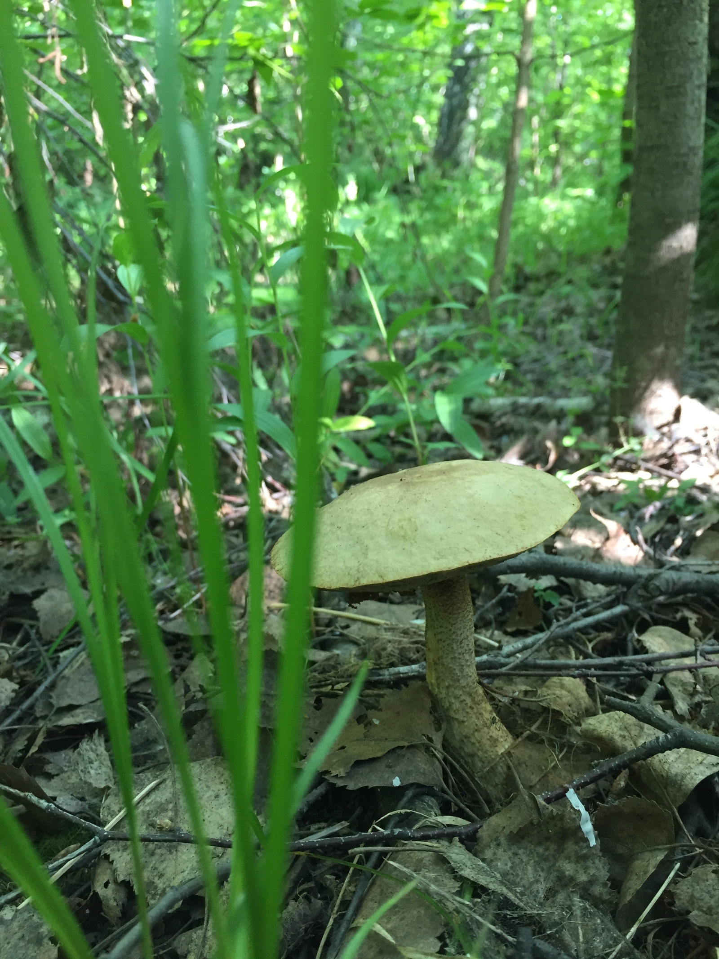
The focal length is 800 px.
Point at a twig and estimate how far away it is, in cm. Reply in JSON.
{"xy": [505, 652], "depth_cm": 28.7}
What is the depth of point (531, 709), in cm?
26.6
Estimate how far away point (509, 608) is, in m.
0.341
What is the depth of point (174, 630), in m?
0.321
